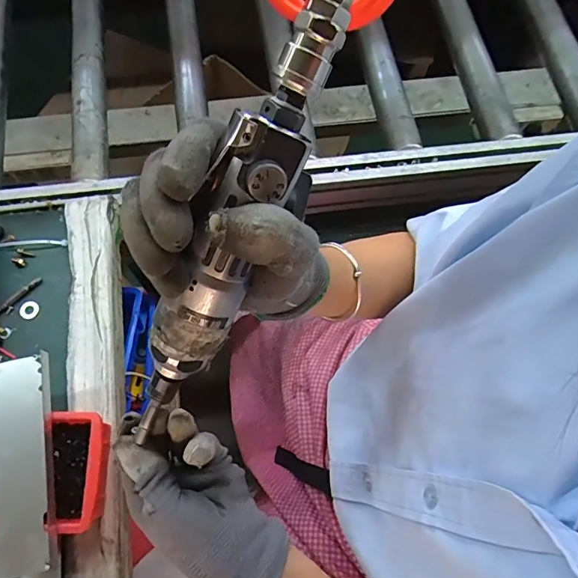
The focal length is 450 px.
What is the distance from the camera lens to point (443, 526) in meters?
0.260

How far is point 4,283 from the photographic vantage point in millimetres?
488

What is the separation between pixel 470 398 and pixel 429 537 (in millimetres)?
88

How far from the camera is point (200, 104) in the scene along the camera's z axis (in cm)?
65.7

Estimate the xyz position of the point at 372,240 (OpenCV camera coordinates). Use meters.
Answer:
(0.071, -0.042, 0.391)

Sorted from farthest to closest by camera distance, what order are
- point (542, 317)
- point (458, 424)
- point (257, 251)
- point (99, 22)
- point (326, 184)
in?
1. point (99, 22)
2. point (326, 184)
3. point (458, 424)
4. point (542, 317)
5. point (257, 251)

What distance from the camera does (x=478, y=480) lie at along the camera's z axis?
9.40 inches

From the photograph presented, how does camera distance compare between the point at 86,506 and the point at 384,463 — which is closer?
the point at 384,463

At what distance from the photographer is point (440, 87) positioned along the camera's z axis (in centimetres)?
95.1

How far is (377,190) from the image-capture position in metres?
0.631

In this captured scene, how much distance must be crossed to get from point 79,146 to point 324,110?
1.735 feet

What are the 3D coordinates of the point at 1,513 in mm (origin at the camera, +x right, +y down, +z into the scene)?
(-246, 192, 363)

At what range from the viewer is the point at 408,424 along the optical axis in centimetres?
31.4

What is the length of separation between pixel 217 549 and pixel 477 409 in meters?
0.183

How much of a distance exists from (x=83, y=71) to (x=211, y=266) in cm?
59.5

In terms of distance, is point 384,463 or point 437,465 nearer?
point 437,465

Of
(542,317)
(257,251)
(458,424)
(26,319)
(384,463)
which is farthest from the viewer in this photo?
(26,319)

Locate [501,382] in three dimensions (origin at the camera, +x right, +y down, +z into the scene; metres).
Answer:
(0.111, 0.050, 0.243)

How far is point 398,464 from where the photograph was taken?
0.315 metres

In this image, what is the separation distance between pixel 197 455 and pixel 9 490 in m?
0.215

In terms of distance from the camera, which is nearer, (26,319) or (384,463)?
(384,463)

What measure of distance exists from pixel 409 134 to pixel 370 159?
0.090 meters

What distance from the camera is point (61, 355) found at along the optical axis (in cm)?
46.5
